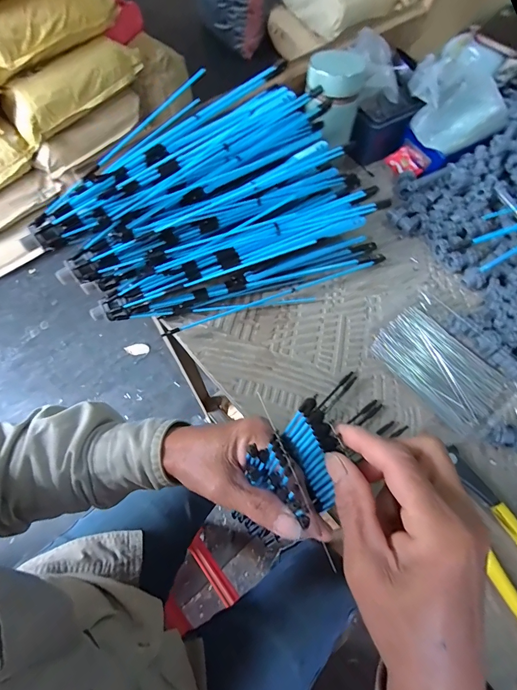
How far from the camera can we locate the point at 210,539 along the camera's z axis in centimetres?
94.1

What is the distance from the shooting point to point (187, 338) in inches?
14.84

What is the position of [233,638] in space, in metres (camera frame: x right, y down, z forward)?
(-0.031, 0.356, 0.432)

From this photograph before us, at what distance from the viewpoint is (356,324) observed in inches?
15.25

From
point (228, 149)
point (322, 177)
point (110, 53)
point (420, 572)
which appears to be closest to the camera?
point (420, 572)

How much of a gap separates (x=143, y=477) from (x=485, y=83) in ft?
1.900

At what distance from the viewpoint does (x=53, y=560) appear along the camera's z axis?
0.433 metres

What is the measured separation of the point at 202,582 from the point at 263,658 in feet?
1.878

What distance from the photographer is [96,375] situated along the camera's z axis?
1156mm

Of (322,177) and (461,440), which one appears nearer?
(461,440)

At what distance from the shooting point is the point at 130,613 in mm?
370

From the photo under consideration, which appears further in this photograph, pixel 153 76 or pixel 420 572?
pixel 153 76

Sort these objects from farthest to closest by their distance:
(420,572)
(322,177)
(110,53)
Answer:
(110,53)
(322,177)
(420,572)

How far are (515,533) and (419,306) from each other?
22.7cm

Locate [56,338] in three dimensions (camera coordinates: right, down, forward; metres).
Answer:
(-0.673, -0.023, 1.202)

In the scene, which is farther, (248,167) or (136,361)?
(136,361)

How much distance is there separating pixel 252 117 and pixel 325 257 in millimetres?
161

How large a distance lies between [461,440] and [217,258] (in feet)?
0.970

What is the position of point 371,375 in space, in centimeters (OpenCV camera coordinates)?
(11.5, 3.1, 36.2)

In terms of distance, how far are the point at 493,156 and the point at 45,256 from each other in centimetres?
134.5

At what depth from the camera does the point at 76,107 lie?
1101 mm

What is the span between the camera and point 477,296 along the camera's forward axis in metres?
0.404

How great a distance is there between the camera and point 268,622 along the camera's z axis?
16.87 inches
